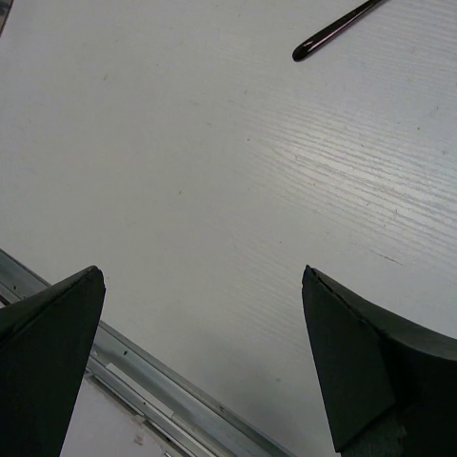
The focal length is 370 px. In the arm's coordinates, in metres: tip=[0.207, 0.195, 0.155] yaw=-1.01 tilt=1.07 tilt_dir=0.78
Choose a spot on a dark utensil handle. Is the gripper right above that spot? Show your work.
Dark utensil handle: at (325, 35)
Going straight down, the gripper lands at: (278, 281)
Offset right in the picture: about 0.041 m
Offset up in the picture: about 0.188 m
Picture right, in the arm's axes = (cos(yaw), sin(yaw)) = (cos(-1.01), sin(-1.01)) = (0.532, -0.847)
Picture up, in the arm's axes = (-sin(yaw), cos(yaw)) = (0.847, 0.532)
Move = offset right * picture right + offset up * picture up = 0.041 * (0.532, -0.847) + 0.188 * (0.847, 0.532) = (0.181, 0.065) m
New position = tip + move = (0.207, 0.195) + (0.181, 0.065) = (0.388, 0.260) m
Length of the move = sqrt(0.181^2 + 0.065^2) = 0.192 m
Lined up (within 0.02 m)? 0.192 >= 0.02, so no
